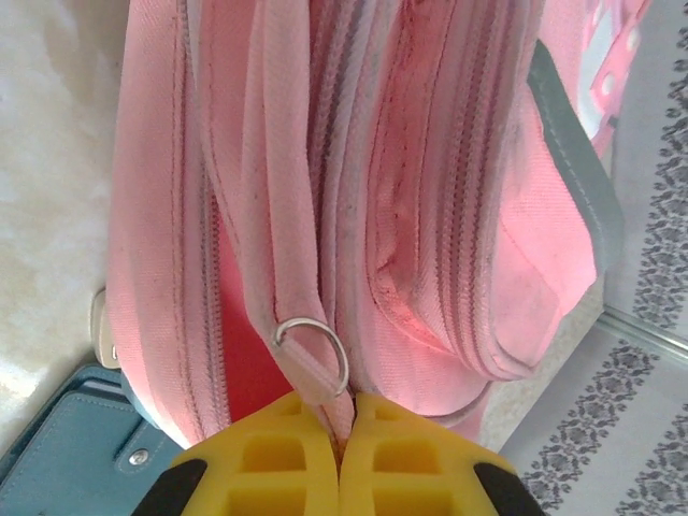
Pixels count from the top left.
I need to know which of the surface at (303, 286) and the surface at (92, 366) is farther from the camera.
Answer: surface at (92, 366)
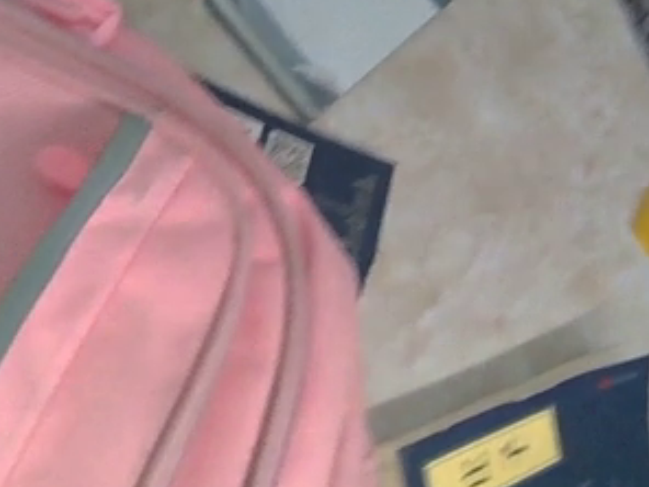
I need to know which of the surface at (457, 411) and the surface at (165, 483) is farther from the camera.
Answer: surface at (457, 411)
